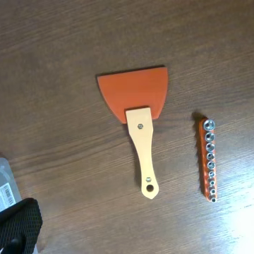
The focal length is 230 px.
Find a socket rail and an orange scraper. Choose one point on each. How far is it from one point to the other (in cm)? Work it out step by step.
Socket rail: at (207, 159), depth ≈ 32.6 cm
Orange scraper: at (139, 120), depth ≈ 31.6 cm
Difference in the image plane ≈ 11.1 cm
Depth difference = 32.6 - 31.6 = 1.0 cm
Straight-line distance = sqrt(difference in the image plane^2 + depth difference^2) = sqrt(11.1^2 + 1.0^2) = 11.1 cm
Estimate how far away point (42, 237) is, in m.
0.342
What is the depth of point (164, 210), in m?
0.344
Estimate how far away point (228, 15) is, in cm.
32.5
